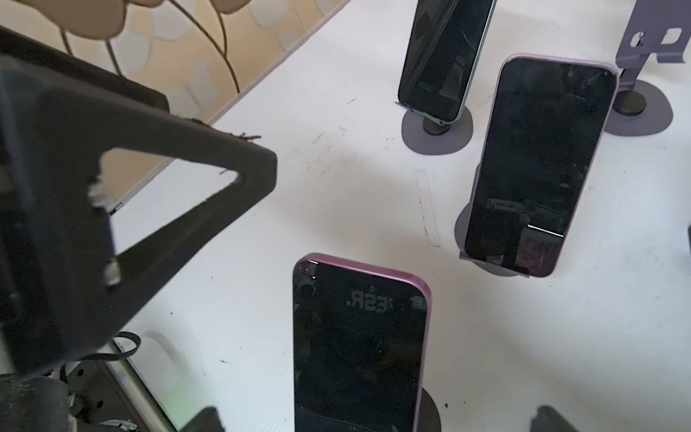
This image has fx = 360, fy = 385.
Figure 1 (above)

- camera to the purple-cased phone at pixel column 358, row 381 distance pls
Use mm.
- 186 millimetres.
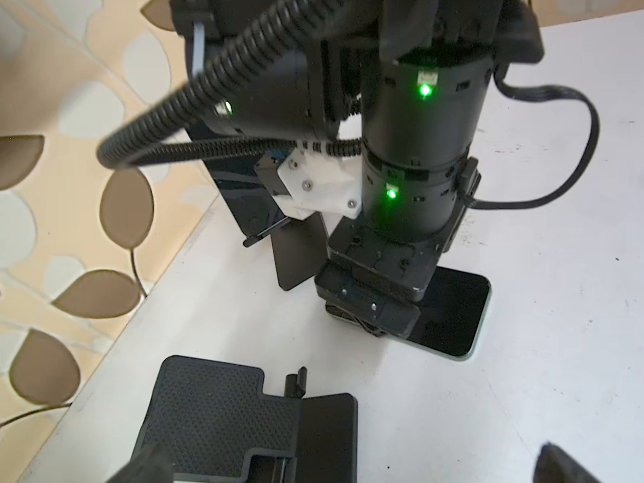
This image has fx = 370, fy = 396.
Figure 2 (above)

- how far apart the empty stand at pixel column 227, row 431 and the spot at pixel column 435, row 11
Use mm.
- 239 millimetres.
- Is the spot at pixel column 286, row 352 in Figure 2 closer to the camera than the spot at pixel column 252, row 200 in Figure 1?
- No.
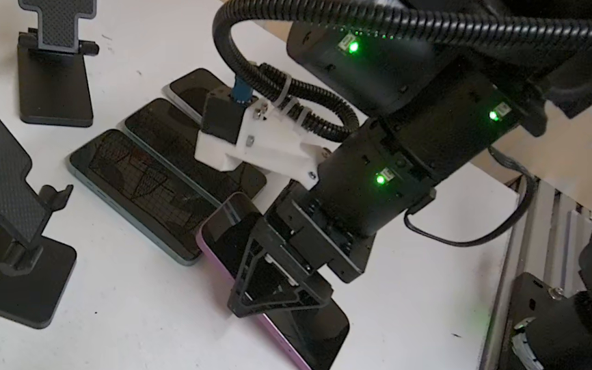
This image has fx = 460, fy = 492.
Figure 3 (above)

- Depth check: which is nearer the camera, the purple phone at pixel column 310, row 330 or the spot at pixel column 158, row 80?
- The purple phone at pixel column 310, row 330.
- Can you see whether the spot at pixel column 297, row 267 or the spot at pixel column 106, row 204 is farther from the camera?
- The spot at pixel column 106, row 204.
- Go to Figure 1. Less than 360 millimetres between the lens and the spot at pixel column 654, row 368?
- Yes.
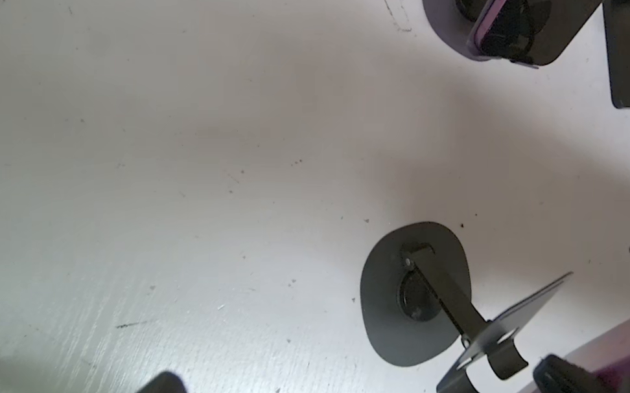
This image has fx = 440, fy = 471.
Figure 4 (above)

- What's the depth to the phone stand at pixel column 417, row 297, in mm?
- 273 millimetres.
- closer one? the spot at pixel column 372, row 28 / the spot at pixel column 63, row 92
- The spot at pixel column 63, row 92.
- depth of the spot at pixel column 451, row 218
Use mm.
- 289 millimetres.
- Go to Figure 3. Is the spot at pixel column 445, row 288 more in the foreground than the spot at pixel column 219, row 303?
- No.
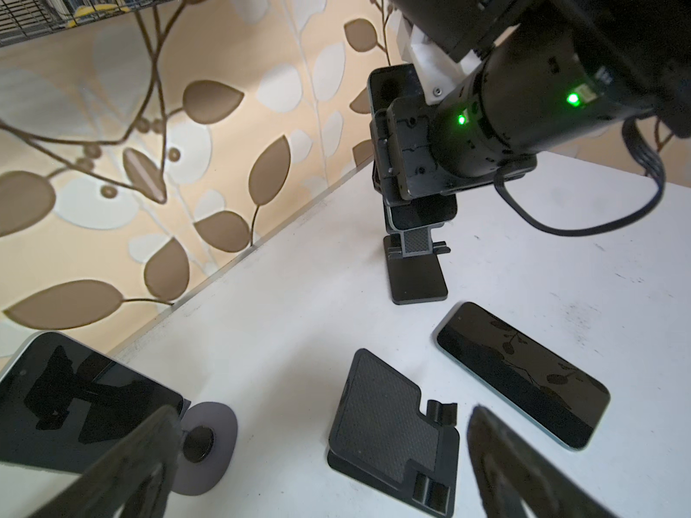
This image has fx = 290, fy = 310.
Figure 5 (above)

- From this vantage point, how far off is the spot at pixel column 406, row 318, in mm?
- 371 millimetres.
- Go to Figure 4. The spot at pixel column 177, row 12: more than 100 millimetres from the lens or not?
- Yes.
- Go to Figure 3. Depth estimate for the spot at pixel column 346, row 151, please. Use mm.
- 314 millimetres.
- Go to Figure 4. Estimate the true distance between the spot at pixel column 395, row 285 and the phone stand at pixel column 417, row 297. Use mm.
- 15 millimetres.
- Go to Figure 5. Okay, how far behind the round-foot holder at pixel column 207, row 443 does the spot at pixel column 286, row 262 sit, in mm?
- 160 millimetres.
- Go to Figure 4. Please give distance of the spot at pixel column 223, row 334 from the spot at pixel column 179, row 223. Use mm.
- 58 millimetres.
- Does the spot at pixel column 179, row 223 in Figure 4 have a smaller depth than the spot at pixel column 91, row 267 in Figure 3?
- Yes.
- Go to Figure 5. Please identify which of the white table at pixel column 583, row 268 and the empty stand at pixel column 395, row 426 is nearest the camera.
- The empty stand.
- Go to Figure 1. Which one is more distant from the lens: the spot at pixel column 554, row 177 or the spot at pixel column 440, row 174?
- The spot at pixel column 440, row 174.
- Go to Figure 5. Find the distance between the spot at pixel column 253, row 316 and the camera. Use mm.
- 406 millimetres.
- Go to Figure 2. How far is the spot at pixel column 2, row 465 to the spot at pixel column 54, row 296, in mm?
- 201 millimetres.
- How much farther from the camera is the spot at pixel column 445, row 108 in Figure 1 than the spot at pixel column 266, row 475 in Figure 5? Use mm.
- 54 millimetres.
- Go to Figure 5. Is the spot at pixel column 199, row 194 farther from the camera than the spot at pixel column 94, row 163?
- Yes.
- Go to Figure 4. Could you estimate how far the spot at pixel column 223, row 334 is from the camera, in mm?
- 246 millimetres.
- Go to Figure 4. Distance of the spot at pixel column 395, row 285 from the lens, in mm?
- 274 millimetres.
